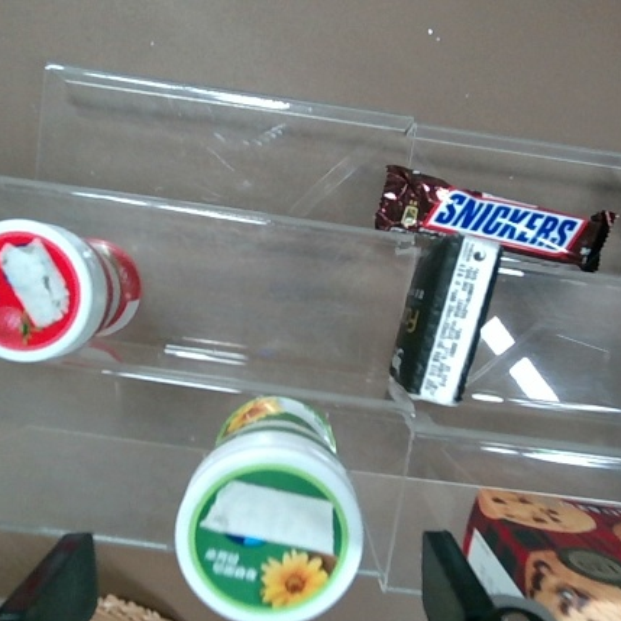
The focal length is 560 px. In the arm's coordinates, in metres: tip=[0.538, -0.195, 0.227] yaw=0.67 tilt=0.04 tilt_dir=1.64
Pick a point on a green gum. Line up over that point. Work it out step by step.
Green gum: pixel (268, 527)
Where the gripper would land: (261, 532)
Error right in the image ~ 0.002 m
Error up in the image ~ 0.001 m
Image right, in the arm's axes = (cos(yaw), sin(yaw)) = (cos(0.67), sin(0.67)) = (0.784, 0.621)
Image up, in the arm's axes = (-sin(yaw), cos(yaw)) = (-0.621, 0.784)
Move = error right * image right + error up * image up = 0.002 * (0.784, 0.621) + 0.001 * (-0.621, 0.784) = (0.001, 0.002) m
Target = tip + move = (0.538, -0.195) + (0.001, 0.002) = (0.539, -0.193) m
Length of the move = sqrt(0.001**2 + 0.002**2) = 0.002 m
Lined up already (within 0.02 m)? 0.002 < 0.02, so yes
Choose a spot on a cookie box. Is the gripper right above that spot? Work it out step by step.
Cookie box: pixel (607, 558)
Where the gripper would land: (261, 532)
Error right in the image ~ 0.118 m
Error up in the image ~ -0.026 m
Image right, in the arm's axes = (cos(yaw), sin(yaw)) = (cos(0.67), sin(0.67)) = (0.784, 0.621)
Image up, in the arm's axes = (-sin(yaw), cos(yaw)) = (-0.621, 0.784)
Move = error right * image right + error up * image up = 0.118 * (0.784, 0.621) + (-0.026) * (-0.621, 0.784) = (0.109, 0.053) m
Target = tip + move = (0.538, -0.195) + (0.109, 0.053) = (0.647, -0.142) m
Length of the move = sqrt(0.109**2 + 0.053**2) = 0.121 m
Lined up (within 0.02 m)? 0.121 >= 0.02, so no
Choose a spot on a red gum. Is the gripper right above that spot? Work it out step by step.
Red gum: pixel (32, 285)
Where the gripper would land: (261, 532)
Error right in the image ~ -0.087 m
Error up in the image ~ 0.073 m
Image right, in the arm's axes = (cos(yaw), sin(yaw)) = (cos(0.67), sin(0.67)) = (0.784, 0.621)
Image up, in the arm's axes = (-sin(yaw), cos(yaw)) = (-0.621, 0.784)
Move = error right * image right + error up * image up = -0.087 * (0.784, 0.621) + 0.073 * (-0.621, 0.784) = (-0.114, 0.003) m
Target = tip + move = (0.538, -0.195) + (-0.114, 0.003) = (0.424, -0.192) m
Length of the move = sqrt((-0.114)**2 + 0.003**2) = 0.114 m
Lined up (within 0.02 m)? 0.114 >= 0.02, so no
